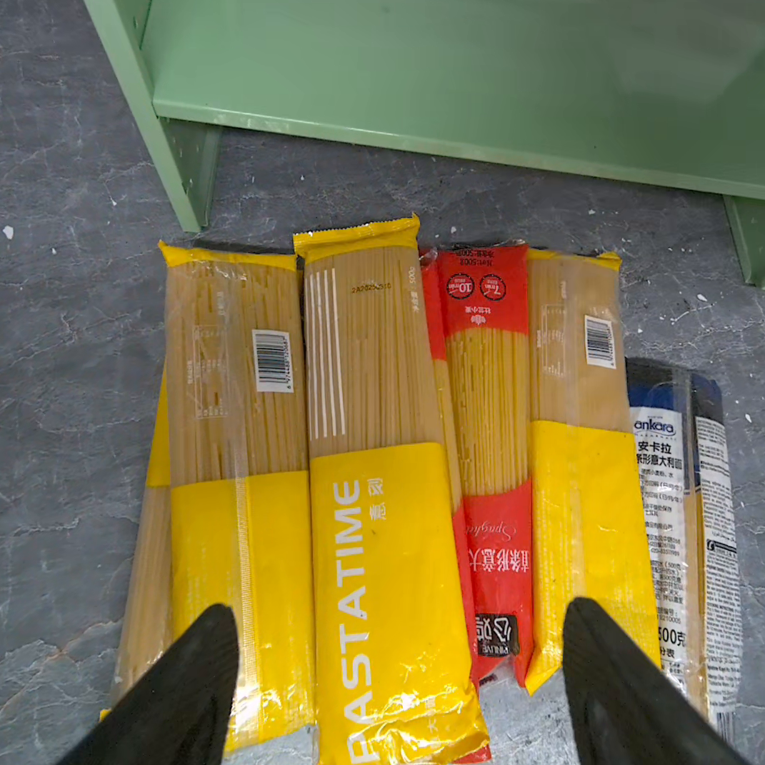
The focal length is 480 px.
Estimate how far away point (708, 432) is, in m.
0.36
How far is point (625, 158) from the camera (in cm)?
29.7
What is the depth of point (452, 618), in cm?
25.8
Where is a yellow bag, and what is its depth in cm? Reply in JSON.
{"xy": [396, 691], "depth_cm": 24.4}
